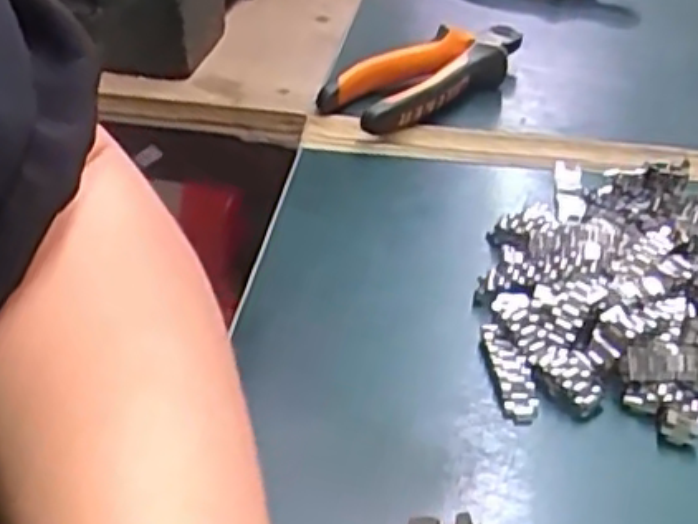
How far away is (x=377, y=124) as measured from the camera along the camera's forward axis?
0.51 m

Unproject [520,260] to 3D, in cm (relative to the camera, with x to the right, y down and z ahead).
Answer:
(7.4, -0.1, 39.6)

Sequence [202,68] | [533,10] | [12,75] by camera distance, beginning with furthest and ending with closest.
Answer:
[533,10] > [202,68] > [12,75]

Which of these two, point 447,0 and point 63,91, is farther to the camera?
point 447,0

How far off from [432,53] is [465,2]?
192 millimetres

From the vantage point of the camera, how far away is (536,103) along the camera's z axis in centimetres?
54.7

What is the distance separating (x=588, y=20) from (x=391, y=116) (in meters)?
0.25

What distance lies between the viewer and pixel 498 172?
488 millimetres

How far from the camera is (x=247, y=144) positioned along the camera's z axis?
57.8cm

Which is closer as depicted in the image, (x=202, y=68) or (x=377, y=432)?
(x=377, y=432)

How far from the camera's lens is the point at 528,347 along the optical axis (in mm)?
354

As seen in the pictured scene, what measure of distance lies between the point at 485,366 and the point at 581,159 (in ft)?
0.58

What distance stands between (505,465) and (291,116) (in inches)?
12.24

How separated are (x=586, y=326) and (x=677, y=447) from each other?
5.6cm

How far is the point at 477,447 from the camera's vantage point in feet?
1.06

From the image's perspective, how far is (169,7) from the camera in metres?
0.56

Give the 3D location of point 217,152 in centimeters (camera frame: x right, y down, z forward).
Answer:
(-8.0, -6.7, 58.1)

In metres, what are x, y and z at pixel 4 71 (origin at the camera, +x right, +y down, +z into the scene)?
(-0.085, -0.047, 0.237)

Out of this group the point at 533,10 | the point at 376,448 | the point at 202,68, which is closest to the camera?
the point at 376,448

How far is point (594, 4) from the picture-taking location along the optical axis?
28.27 inches

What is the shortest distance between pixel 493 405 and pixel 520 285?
0.06 meters

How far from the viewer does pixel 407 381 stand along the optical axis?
34.6cm

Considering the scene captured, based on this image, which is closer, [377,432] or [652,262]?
[377,432]
